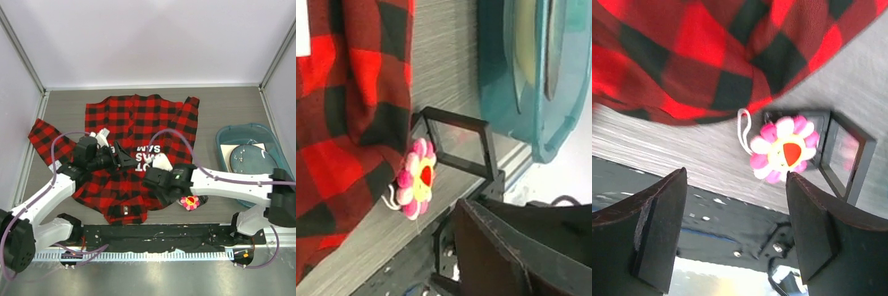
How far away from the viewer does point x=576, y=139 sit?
80.9 cm.
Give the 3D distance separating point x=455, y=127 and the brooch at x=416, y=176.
6.7 cm.
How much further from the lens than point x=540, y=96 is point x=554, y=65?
14.4 cm.
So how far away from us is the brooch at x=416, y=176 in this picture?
39.4 cm.
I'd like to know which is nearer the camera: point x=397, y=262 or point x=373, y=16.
Point x=373, y=16.
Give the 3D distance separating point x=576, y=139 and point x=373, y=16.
58.3 cm.
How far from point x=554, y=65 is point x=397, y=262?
35.0 cm.
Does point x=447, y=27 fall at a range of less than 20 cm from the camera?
No.
